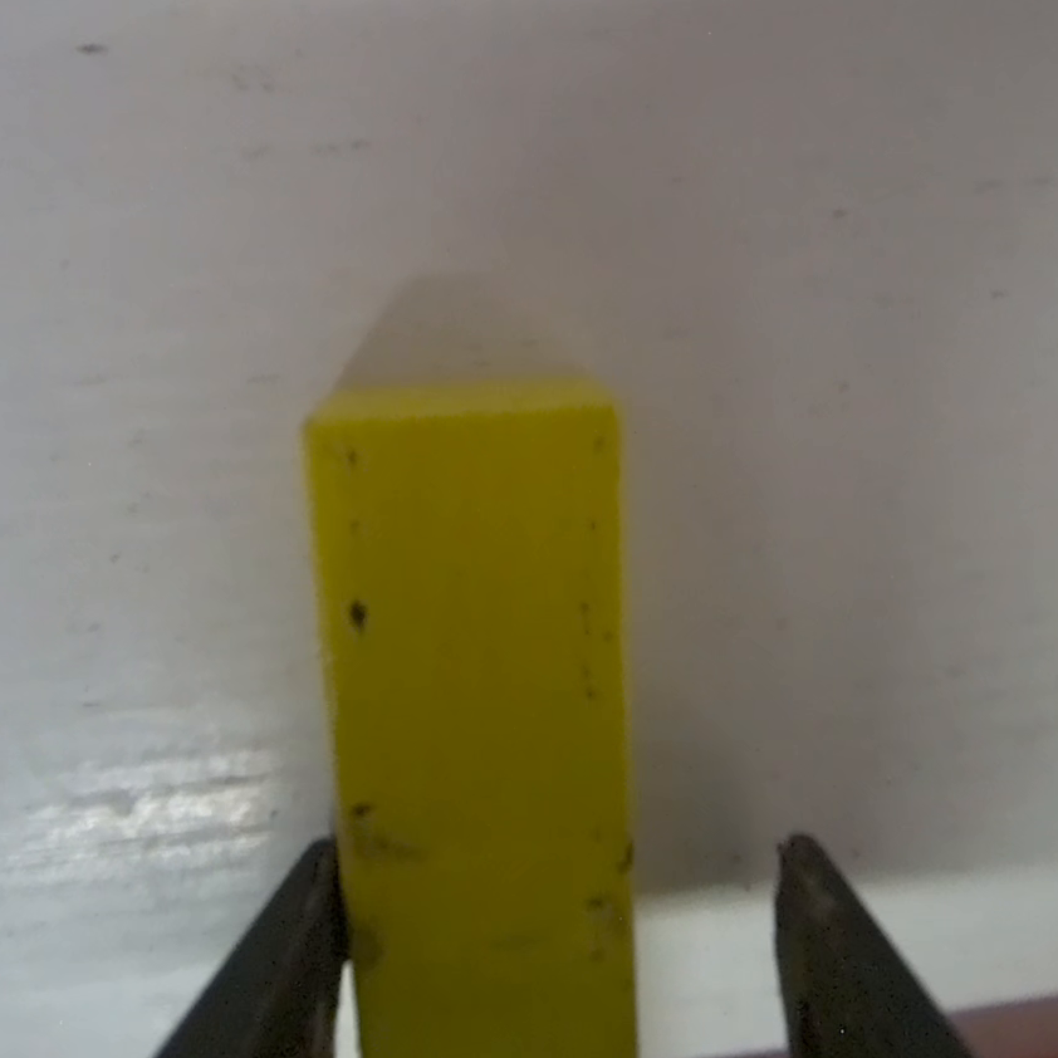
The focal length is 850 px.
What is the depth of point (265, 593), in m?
0.09
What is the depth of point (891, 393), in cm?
9.0
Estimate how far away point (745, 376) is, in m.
0.09
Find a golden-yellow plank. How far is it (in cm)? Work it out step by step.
Location: (464, 484)
Edges: (337, 779), (626, 770)
Size in the image = √((626 − 337)² + (779 − 770)²) = 289 px
True size ≈ 2.7 cm
Distance from the camera = focal length × true size / size in the image = 850 × 2.7 / 289 = 7.9 cm
